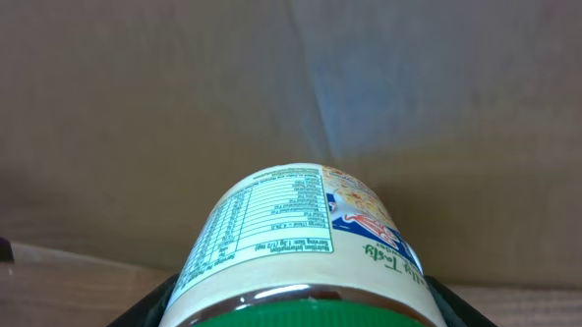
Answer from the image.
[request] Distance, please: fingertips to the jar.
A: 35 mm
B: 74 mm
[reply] A
